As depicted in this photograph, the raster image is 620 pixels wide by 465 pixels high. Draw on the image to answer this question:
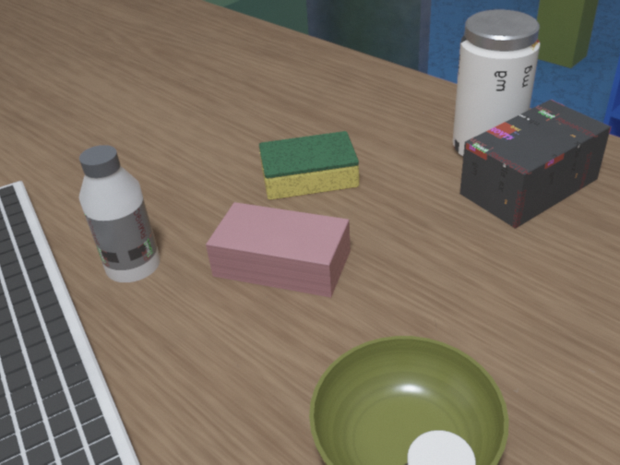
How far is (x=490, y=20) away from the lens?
25.65 inches

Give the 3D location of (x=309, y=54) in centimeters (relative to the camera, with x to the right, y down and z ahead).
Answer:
(0.0, -25.7, 95.6)

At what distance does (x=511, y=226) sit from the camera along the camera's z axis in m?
0.63

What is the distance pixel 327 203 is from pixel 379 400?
0.25m

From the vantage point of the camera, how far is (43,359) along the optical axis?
0.52m

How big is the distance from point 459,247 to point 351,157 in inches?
5.92

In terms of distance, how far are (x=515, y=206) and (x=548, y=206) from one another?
0.05m

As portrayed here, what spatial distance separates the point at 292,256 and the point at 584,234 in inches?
11.06

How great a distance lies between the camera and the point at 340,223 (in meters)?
0.59

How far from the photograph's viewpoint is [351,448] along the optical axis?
452 millimetres

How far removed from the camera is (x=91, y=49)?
101.7 centimetres

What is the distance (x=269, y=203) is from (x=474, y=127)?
22.9cm

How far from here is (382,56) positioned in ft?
6.64

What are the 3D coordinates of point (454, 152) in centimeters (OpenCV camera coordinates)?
(16.3, -9.0, 73.6)

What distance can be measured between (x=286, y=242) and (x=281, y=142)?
0.572 ft

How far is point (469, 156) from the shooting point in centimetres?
63.9

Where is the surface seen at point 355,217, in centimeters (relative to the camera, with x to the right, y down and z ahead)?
(4.6, -1.5, 65.8)

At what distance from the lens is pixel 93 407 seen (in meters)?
0.48
